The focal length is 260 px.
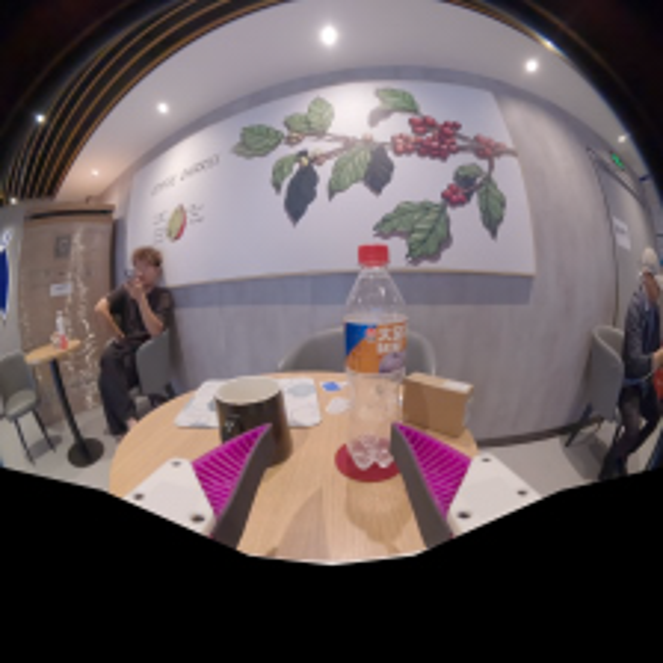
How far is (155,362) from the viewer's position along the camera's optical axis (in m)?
1.48

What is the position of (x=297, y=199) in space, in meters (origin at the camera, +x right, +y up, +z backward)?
(-0.179, 0.685, -1.232)

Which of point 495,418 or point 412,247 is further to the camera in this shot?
point 495,418

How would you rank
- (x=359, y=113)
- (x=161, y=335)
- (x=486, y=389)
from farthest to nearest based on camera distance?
1. (x=161, y=335)
2. (x=486, y=389)
3. (x=359, y=113)

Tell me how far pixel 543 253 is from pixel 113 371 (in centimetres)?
254.5

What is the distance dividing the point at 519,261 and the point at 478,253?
0.25 m

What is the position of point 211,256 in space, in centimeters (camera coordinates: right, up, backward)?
(-74.7, 46.3, -144.8)

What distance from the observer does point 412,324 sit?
51.10 inches

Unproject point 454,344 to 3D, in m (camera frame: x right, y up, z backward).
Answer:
(0.653, -0.077, -1.272)

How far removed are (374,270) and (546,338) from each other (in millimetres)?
1503

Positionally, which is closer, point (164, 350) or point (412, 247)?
point (412, 247)

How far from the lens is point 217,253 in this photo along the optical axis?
4.699ft

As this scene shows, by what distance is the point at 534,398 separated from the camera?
1.21 m

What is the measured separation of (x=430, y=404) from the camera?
346 millimetres

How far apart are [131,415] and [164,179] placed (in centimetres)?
171.8

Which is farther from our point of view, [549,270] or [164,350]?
[164,350]

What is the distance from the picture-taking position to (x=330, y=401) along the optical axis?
1.540 feet

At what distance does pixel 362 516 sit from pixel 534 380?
5.125ft

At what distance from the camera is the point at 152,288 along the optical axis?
5.218 feet

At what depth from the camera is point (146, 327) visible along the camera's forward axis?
146.5 cm

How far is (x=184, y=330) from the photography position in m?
1.69

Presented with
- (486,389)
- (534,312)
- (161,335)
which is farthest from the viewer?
(161,335)

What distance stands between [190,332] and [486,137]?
227.8 cm
